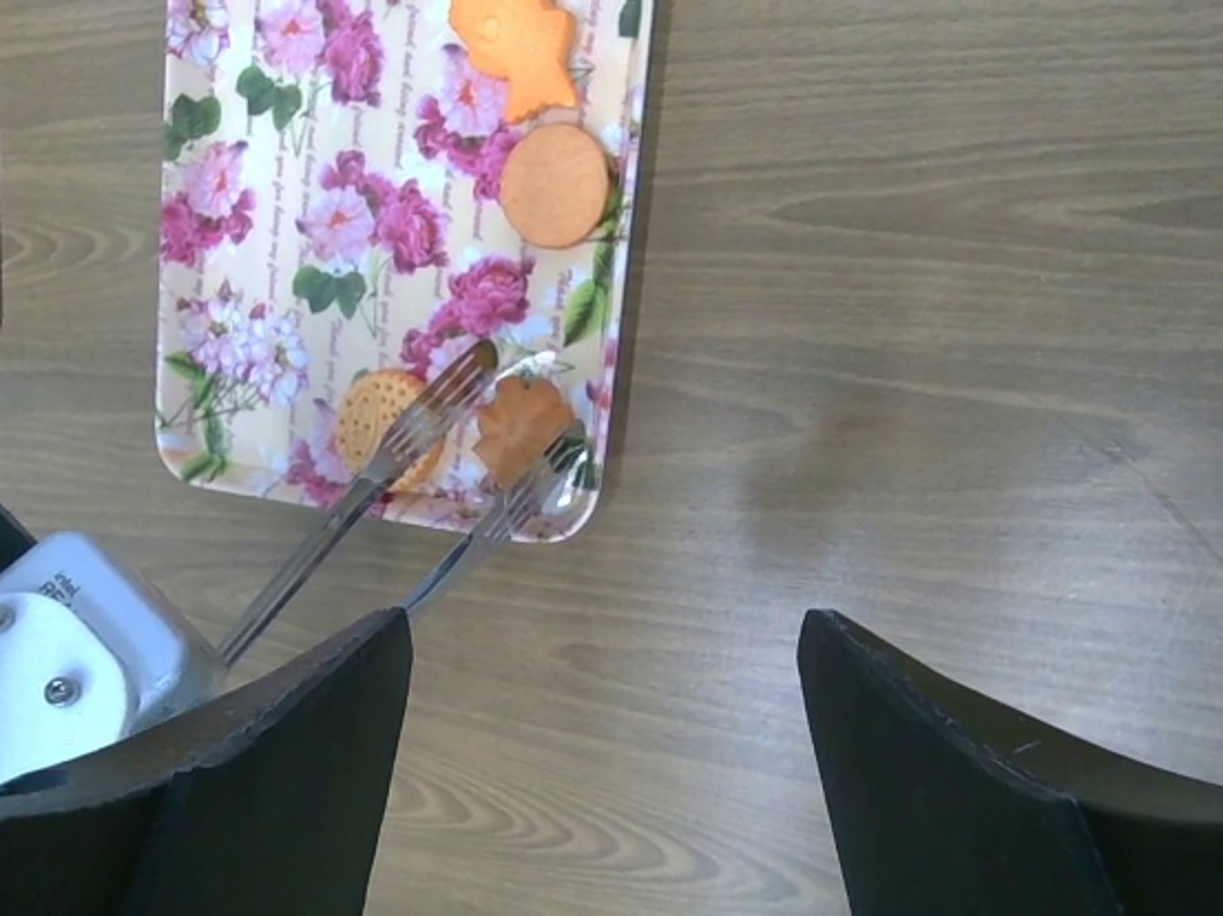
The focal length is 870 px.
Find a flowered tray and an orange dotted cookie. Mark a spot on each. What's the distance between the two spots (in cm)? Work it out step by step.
Flowered tray: at (339, 242), depth ~ 35.3 cm
Orange dotted cookie: at (527, 414), depth ~ 32.1 cm
Difference in the image plane ~ 11.0 cm
Depth difference = 35.3 - 32.1 = 3.2 cm
Distance = sqrt(difference in the image plane**2 + depth difference**2) = sqrt(11.0**2 + 3.2**2) = 11.5 cm
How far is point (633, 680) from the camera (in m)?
0.334
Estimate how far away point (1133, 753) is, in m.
0.276
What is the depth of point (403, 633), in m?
0.151
